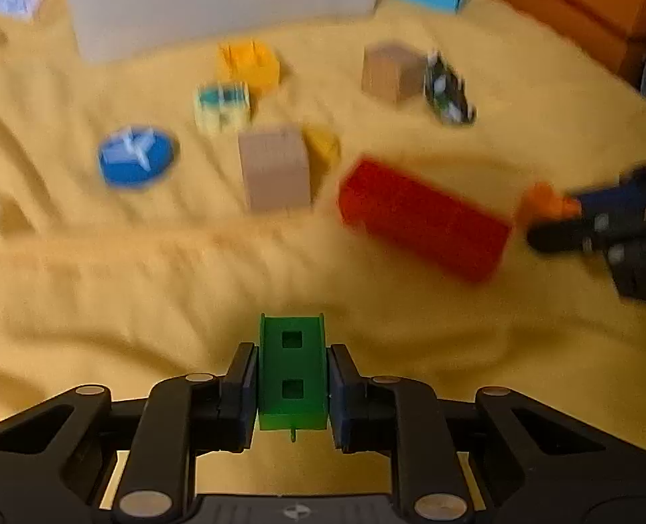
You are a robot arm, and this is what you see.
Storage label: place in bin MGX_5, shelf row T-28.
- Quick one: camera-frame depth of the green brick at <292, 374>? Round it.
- Close to 14 cm.
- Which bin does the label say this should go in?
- It should go in bin MGX_5.
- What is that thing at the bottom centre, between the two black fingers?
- It's a green block-like piece with two square holes in its face.
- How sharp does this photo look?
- Rather soft and blurry
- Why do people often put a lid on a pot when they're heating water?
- A lid keeps the heat in, so the water boils sooner.
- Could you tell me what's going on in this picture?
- A black gripper is holding a green toy-like block above a yellow cloth scattered with small colourful objects, including a red block and a round blue item.
